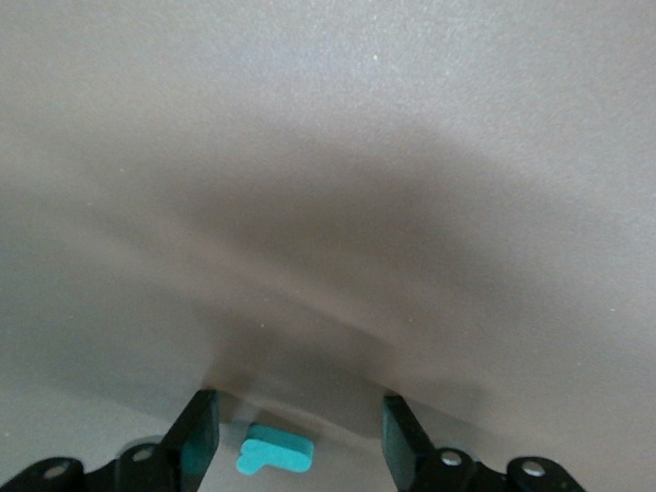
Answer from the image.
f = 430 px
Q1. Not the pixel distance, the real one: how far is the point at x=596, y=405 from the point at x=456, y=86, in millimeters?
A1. 117 millimeters.

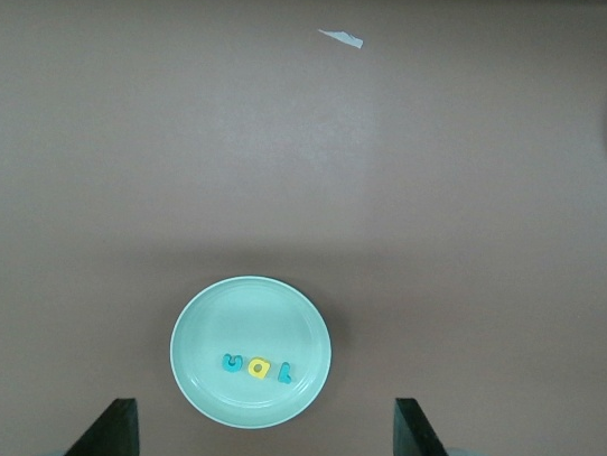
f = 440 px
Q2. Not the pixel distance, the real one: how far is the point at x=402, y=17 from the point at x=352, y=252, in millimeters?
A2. 286 millimeters.

